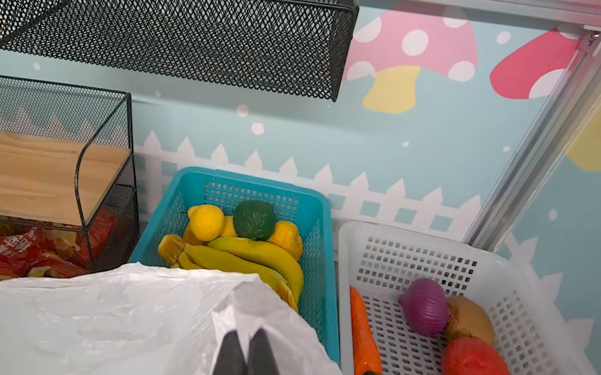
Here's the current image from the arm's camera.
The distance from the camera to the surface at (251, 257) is 529 millimeters.
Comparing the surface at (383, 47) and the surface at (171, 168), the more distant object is the surface at (171, 168).
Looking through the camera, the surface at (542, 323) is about 504 millimeters away.
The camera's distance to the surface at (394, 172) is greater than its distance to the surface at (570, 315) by 106 millimeters.
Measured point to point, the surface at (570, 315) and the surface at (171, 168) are 586 millimeters apart.
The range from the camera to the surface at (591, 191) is 477 millimeters.
